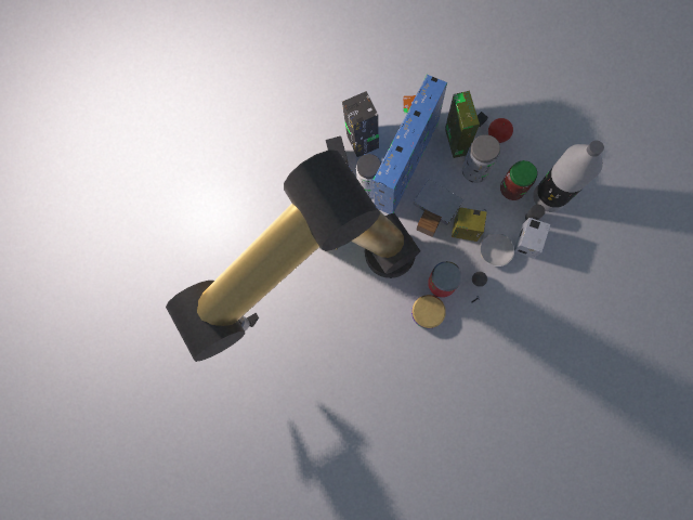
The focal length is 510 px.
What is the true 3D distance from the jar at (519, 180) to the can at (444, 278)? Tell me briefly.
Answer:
31 cm or so.
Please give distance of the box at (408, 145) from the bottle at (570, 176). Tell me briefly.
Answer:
It's about 37 cm.
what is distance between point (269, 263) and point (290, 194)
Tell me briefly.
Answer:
Around 12 cm, point to point.
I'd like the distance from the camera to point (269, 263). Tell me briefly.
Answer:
About 81 cm from the camera.
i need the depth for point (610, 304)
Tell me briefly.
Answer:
Estimated at 131 cm.
